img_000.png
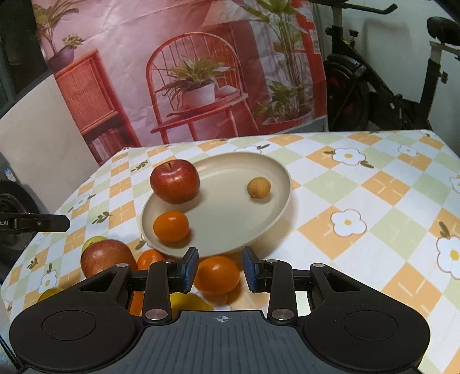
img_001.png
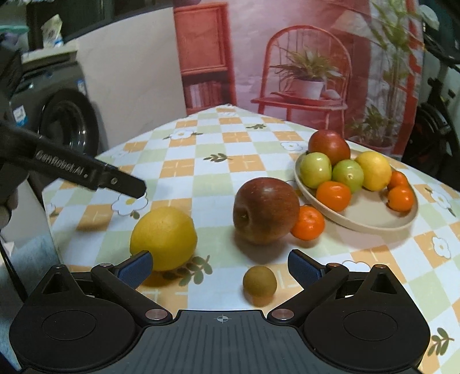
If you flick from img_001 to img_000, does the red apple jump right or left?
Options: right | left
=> left
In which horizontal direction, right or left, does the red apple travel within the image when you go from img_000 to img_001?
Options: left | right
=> right
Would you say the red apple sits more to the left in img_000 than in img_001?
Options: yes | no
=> yes
